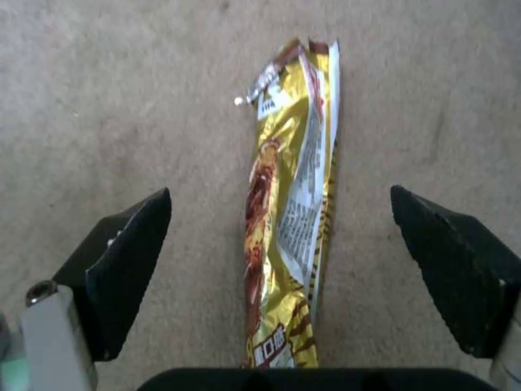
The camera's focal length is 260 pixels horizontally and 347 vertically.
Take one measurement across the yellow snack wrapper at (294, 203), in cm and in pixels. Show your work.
Real size ≈ 5.1 cm
Edges: (246, 202), (331, 204)
Apparent size = √((331 − 246)² + (204 − 202)²) = 85 px
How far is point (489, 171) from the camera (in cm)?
16.7
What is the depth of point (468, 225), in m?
0.09
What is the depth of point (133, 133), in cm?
19.4
